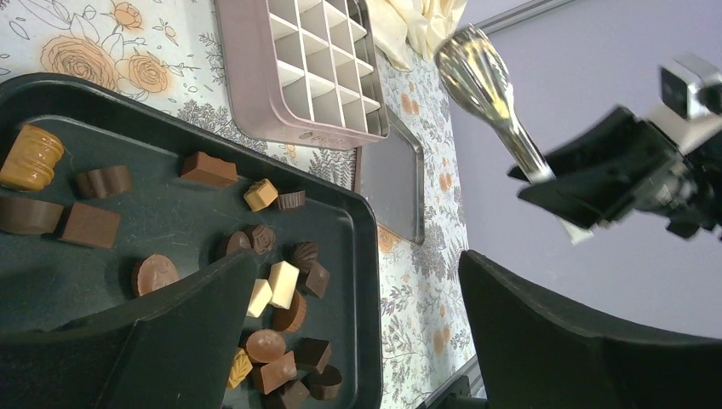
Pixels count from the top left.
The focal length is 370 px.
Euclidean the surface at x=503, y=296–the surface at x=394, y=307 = 40.6 centimetres
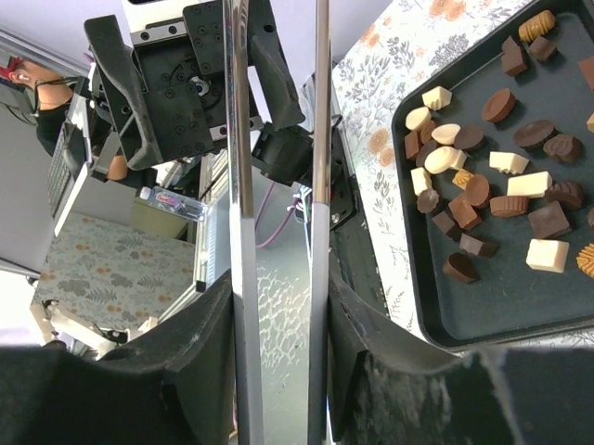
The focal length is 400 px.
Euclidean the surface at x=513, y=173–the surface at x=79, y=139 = 77.8 centimetres
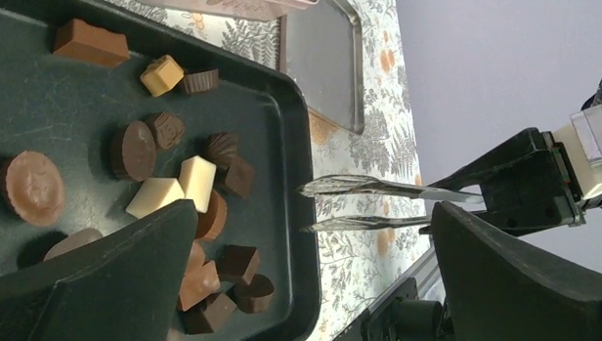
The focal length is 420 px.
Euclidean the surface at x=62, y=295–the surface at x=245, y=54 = 33.6 centimetres
